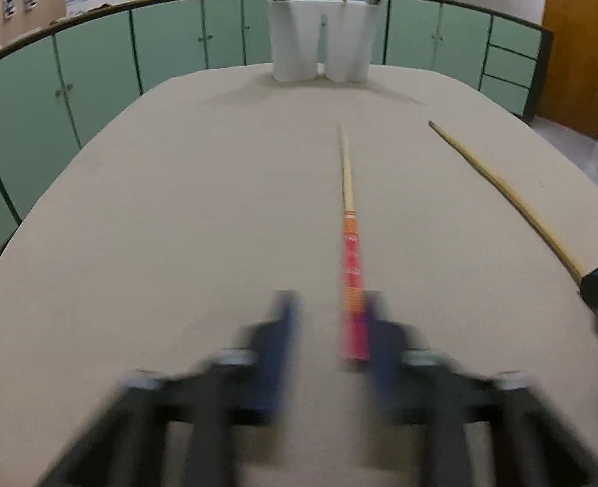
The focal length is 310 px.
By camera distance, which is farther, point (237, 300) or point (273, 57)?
point (273, 57)

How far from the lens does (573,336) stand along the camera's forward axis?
0.104 m

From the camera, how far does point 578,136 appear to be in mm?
1688

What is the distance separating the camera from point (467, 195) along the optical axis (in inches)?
7.47

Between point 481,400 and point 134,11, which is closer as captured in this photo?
point 481,400

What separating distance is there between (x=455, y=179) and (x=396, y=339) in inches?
6.43

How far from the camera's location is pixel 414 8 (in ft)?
5.013

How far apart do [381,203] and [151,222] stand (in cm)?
14.6

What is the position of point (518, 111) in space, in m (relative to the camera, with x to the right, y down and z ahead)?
(1.576, -0.953, 1.645)

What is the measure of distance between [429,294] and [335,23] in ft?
1.224

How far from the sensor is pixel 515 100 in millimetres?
1607

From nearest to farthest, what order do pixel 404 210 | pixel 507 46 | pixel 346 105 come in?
1. pixel 404 210
2. pixel 346 105
3. pixel 507 46

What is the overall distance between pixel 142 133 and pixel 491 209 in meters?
0.335

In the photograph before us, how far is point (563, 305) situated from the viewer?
11.7cm

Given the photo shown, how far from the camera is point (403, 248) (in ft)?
0.512

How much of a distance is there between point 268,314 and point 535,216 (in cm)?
18.6

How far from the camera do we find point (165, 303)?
5.33 inches

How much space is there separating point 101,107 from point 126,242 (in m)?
1.437

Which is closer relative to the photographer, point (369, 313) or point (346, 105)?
point (369, 313)

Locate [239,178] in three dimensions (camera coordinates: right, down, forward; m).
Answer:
(-0.043, -0.045, 0.210)

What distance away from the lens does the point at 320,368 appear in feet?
0.368

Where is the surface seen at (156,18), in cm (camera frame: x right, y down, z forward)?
(-78.2, -114.1, 114.4)

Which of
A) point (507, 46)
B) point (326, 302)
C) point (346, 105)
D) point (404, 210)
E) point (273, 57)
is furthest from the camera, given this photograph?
point (507, 46)
